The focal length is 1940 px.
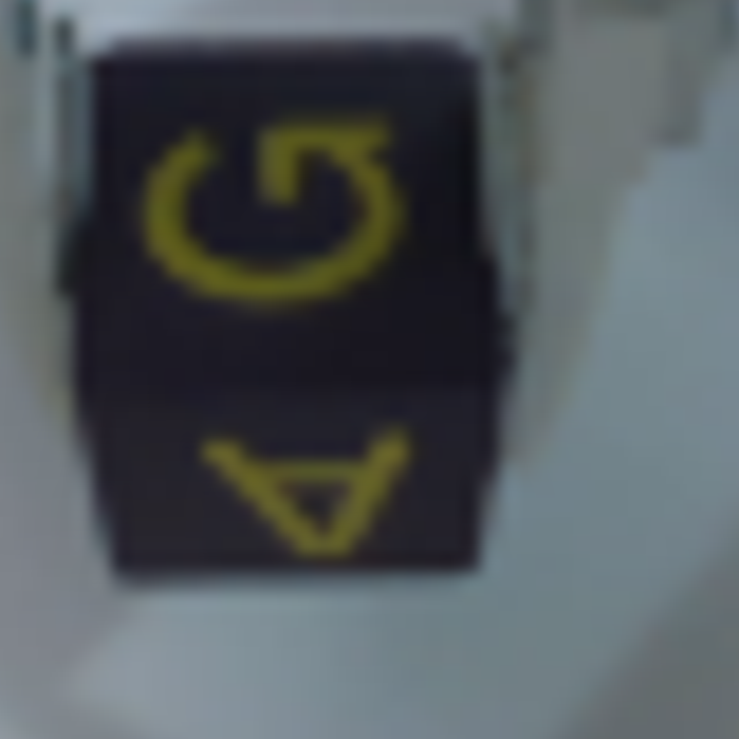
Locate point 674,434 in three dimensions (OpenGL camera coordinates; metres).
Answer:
(0.038, -0.008, -0.240)

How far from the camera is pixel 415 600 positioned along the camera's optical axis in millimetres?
227

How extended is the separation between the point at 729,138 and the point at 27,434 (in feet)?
0.35

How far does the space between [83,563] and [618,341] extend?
2.91 inches

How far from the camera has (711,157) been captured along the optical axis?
0.27 m

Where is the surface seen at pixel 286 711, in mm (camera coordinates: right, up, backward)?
(-9, -38, -218)

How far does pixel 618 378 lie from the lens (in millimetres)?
247

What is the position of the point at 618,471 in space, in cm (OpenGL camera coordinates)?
(3.0, -1.2, -23.7)

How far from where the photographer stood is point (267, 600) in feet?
0.75

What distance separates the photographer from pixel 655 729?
0.21 metres

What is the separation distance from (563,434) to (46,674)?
0.07m

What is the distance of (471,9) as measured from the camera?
0.975 ft

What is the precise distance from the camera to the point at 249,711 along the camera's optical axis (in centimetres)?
21.8

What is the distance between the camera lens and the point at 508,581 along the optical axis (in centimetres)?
22.8

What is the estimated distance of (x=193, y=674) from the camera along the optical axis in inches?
8.73
